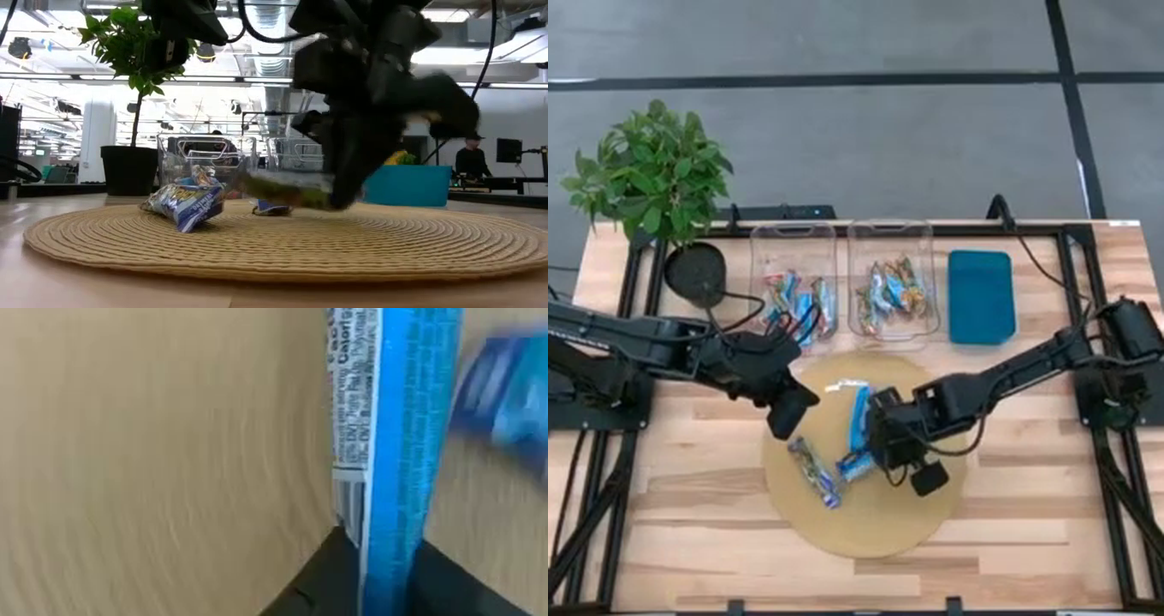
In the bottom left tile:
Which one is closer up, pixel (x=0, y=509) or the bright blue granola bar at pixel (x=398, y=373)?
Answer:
the bright blue granola bar at pixel (x=398, y=373)
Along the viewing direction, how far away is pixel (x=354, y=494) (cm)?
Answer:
8.4 centimeters
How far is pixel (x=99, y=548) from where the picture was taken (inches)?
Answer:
4.8 inches
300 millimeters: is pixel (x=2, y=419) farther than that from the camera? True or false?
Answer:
false
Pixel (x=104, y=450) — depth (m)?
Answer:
0.123 meters
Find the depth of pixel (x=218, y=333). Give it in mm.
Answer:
125 millimeters
